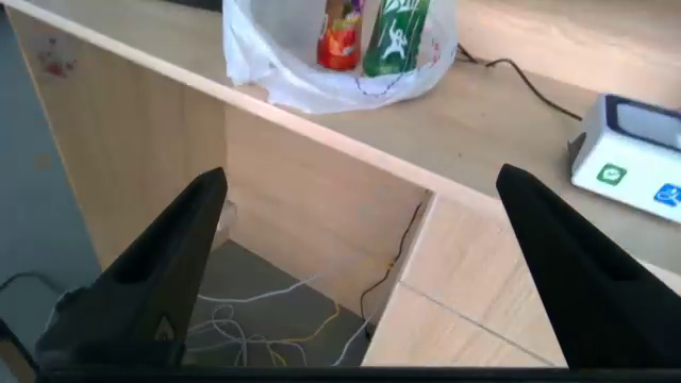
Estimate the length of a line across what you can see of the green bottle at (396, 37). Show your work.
Real span ≈ 5.9 cm
Edges: (372, 32), (420, 42)
Span in the image = sqrt((420 - 372)^2 + (42 - 32)^2) = 49 px
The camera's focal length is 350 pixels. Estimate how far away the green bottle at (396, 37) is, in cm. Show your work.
Distance = focal length * real span / span in the image = 350 * 5.9 / 49 = 42.1 cm
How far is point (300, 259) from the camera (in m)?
1.352
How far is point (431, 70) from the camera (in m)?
0.436
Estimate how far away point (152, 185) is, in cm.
104.5
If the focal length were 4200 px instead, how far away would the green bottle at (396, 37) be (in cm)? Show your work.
Distance = focal length * real span / span in the image = 4200 * 5.9 / 49 = 505.7 cm
